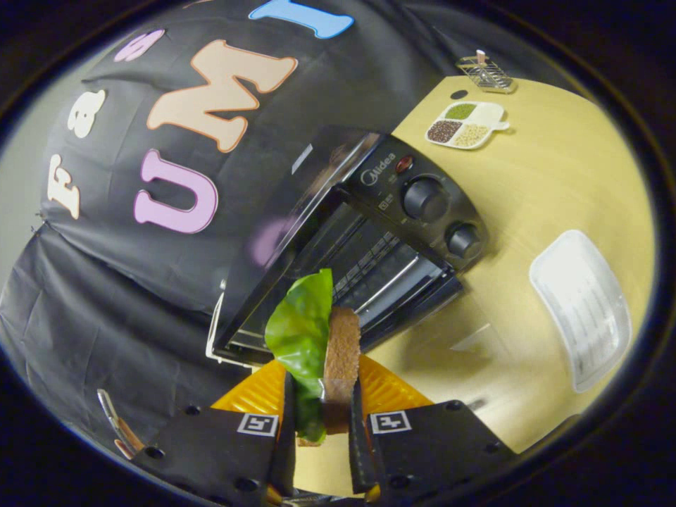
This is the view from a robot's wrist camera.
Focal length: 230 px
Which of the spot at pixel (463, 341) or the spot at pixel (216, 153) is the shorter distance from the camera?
the spot at pixel (463, 341)

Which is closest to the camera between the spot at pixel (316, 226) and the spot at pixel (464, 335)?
the spot at pixel (316, 226)

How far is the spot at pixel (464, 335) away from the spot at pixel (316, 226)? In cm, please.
20.2 centimetres

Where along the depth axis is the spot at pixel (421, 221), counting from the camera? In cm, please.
16.3 centimetres

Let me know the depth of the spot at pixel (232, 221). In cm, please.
67.7 centimetres

